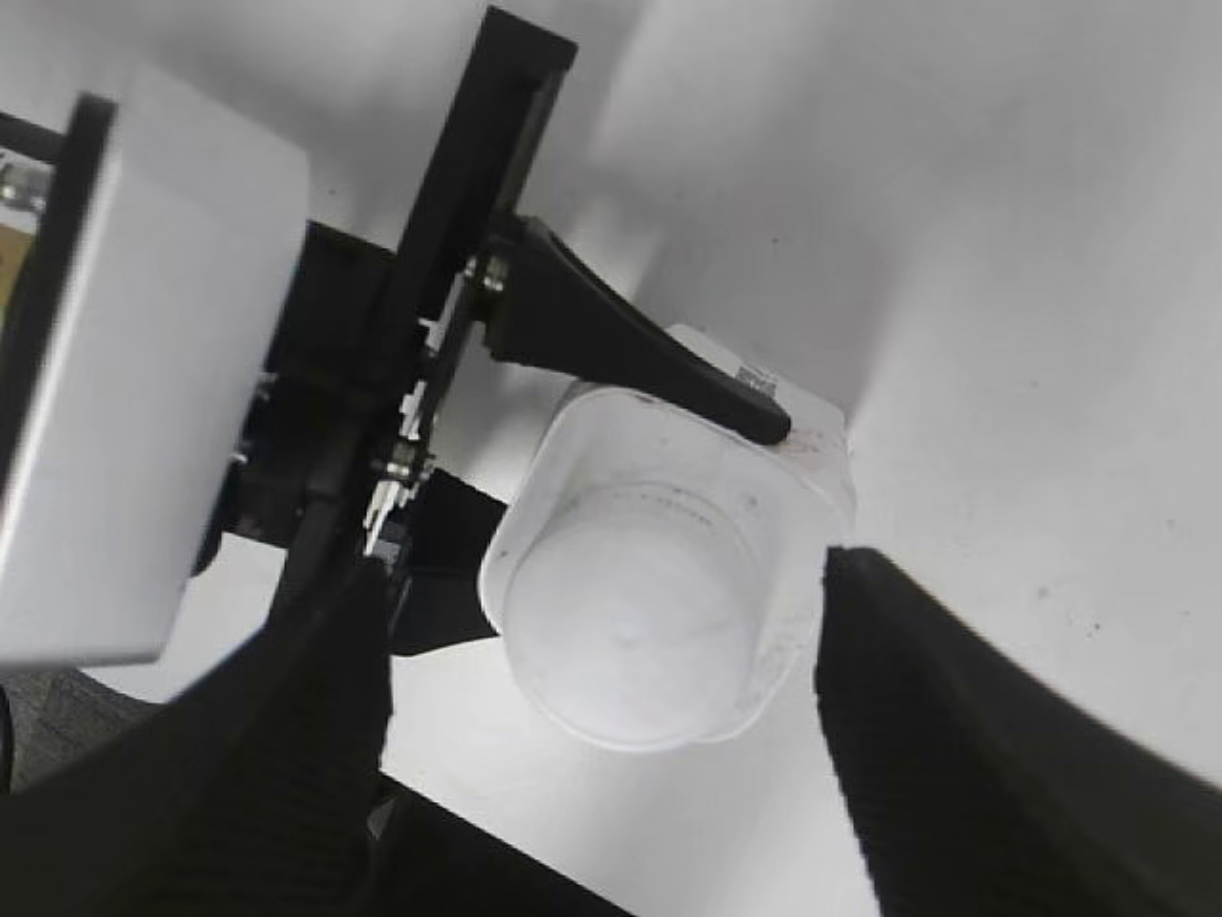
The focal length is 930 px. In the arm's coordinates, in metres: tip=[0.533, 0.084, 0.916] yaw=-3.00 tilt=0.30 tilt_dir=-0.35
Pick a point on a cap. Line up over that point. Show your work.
Cap: at (631, 619)
Going straight down, the gripper lands at: (634, 564)
Offset right in the picture ≈ 0.000 m
Offset up in the picture ≈ -0.009 m
Picture right, in the arm's axes = (cos(yaw), sin(yaw)) = (cos(-3.00), sin(-3.00)) = (-0.990, -0.141)
Picture up, in the arm's axes = (-sin(yaw), cos(yaw)) = (0.141, -0.990)
Move = offset right · picture right + offset up · picture up = 0.000 · (-0.990, -0.141) + (-0.009) · (0.141, -0.990) = (-0.001, 0.009) m
Goal = tip + move = (0.533, 0.084) + (-0.001, 0.009) = (0.532, 0.093) m
Length of the move = √((-0.001)² + 0.009²) = 0.009 m
Lined up already (within 0.02 m)? 0.009 < 0.02, so yes
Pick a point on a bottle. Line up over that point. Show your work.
Bottle: at (783, 461)
Going straight down, the gripper lands at: (634, 564)
Offset right in the picture ≈ 0.019 m
Offset up in the picture ≈ 0.006 m
Picture right, in the arm's axes = (cos(yaw), sin(yaw)) = (cos(-3.00), sin(-3.00)) = (-0.990, -0.141)
Picture up, in the arm's axes = (-sin(yaw), cos(yaw)) = (0.141, -0.990)
Move = offset right · picture right + offset up · picture up = 0.019 · (-0.990, -0.141) + 0.006 · (0.141, -0.990) = (-0.018, -0.009) m
Goal = tip + move = (0.533, 0.084) + (-0.018, -0.009) = (0.515, 0.075) m
Length of the move = √((-0.018)² + (-0.009)²) = 0.02012 m
Lined up already (within 0.02 m)? 0.02012 ≥ 0.02, so no
